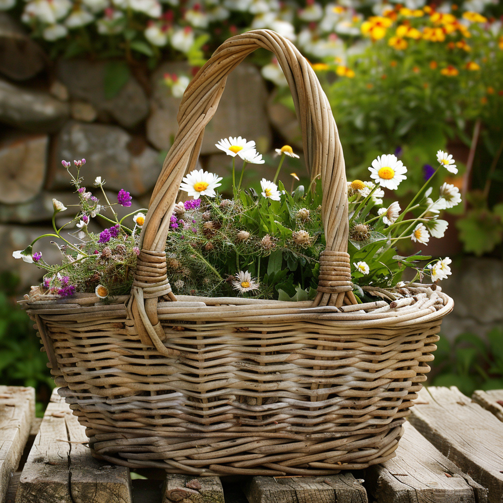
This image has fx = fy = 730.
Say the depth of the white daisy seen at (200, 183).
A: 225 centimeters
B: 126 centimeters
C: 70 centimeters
C

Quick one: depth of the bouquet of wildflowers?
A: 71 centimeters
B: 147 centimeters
A

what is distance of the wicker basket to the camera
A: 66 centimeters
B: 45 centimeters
A

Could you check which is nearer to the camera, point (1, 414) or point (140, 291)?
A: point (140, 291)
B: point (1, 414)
A

